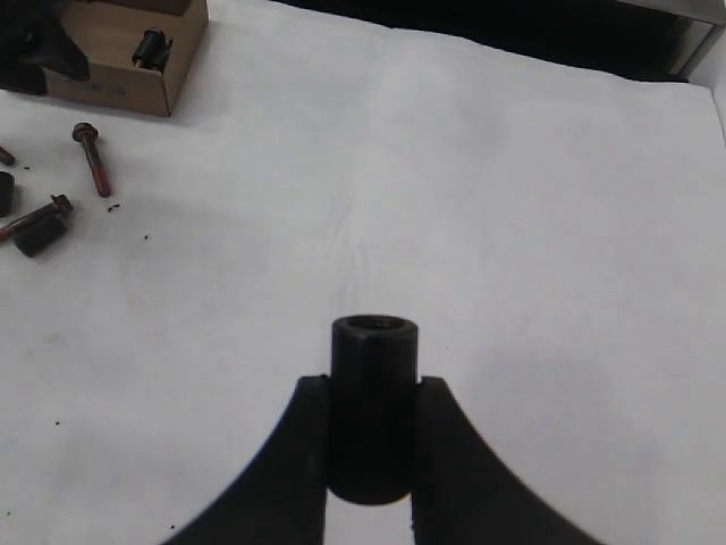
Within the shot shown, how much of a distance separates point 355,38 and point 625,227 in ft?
1.109

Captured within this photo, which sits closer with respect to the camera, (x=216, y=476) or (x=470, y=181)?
(x=216, y=476)

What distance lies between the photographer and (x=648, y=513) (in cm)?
38.7

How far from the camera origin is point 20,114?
487 millimetres

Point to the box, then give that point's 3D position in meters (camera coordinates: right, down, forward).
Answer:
[125, 51], at (-0.234, -0.189, 0.540)

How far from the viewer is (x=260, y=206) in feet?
1.565

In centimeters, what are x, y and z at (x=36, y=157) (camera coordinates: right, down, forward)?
(-27.7, -7.6, 46.8)

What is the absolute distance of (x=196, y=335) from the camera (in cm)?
41.2

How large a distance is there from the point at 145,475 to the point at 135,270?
0.151m

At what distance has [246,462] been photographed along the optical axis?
375 mm

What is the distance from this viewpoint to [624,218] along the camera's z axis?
1.732 ft

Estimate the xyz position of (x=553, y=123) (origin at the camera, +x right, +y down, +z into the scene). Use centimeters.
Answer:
(19.2, -13.0, 58.0)

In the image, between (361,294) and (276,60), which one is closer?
(361,294)

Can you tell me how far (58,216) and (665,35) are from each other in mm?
646

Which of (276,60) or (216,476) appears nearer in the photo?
(216,476)

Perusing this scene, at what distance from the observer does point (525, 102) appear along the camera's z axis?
0.590 meters

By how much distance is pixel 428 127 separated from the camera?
552mm

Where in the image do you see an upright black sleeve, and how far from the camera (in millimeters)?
(376, 387), 103 millimeters

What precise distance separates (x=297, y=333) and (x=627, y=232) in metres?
0.321
